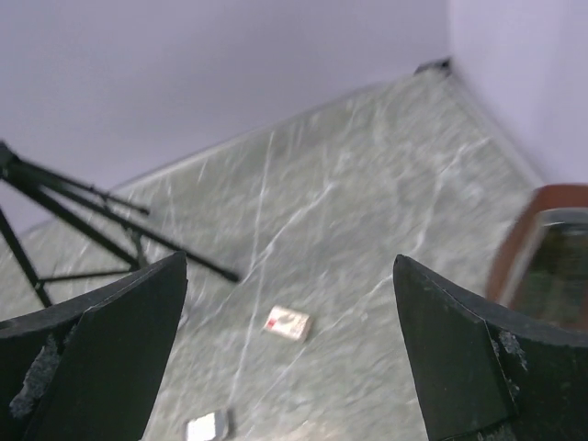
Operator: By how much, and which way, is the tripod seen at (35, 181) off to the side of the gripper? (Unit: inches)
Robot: Left: 11.6in.
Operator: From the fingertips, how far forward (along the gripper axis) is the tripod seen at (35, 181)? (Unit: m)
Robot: About 0.207m.
